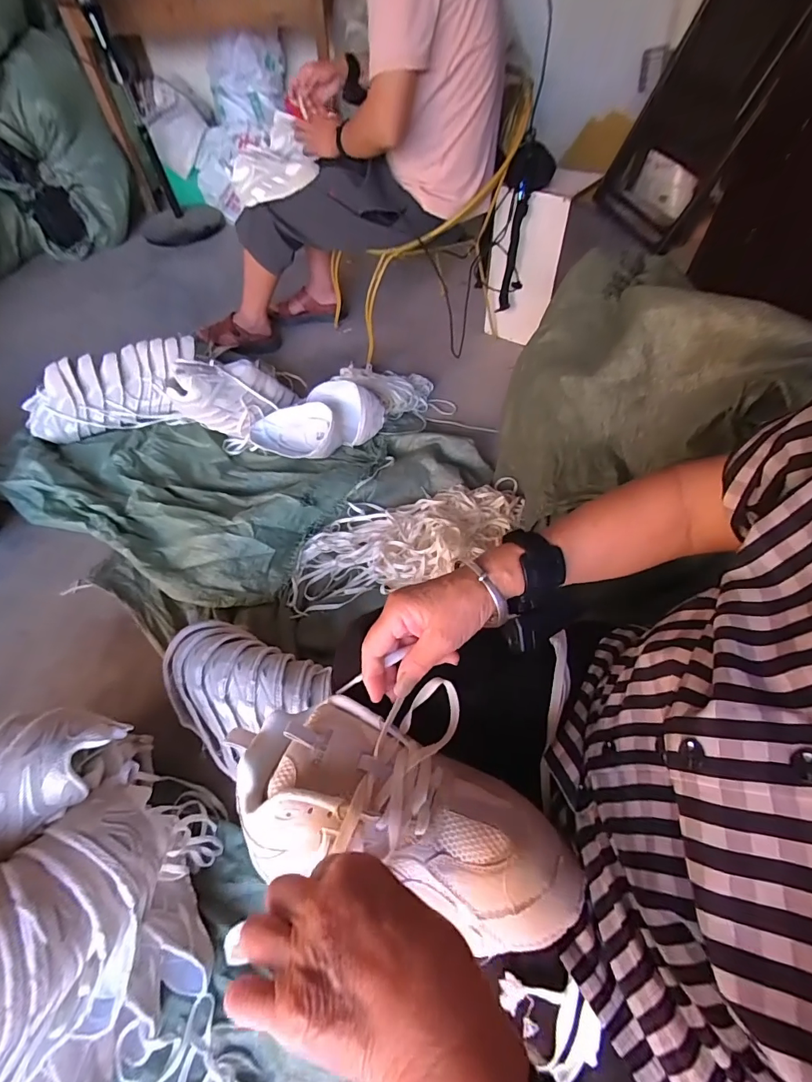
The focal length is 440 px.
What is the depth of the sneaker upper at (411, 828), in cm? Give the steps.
Edges: (238, 766), (584, 890)
Physical span ≈ 26.7 cm
Span in the image = √((584 − 238)² + (890 − 766)²) = 368 px
Depth = focal length × physical span / span in the image = 440 × 26.7 / 368 = 31.9 cm
